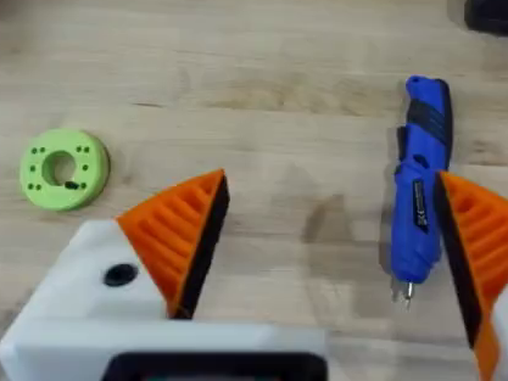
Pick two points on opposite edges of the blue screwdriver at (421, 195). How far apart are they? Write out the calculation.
Actual size ≈ 20.1 cm
Edge pixels: (416, 284), (428, 78)
Size in pixels = √((428 - 416)² + (284 - 78)²) = 206 px
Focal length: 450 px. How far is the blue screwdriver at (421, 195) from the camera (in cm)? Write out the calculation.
Depth = focal length × actual size / size in pixels = 450 × 20.1 / 206 = 43.9 cm
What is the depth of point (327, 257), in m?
0.455
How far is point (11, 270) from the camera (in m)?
0.472
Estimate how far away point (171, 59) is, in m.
0.505
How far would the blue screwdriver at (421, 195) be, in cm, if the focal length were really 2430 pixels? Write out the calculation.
Depth = focal length × actual size / size in pixels = 2430 × 20.1 / 206 = 237.1 cm
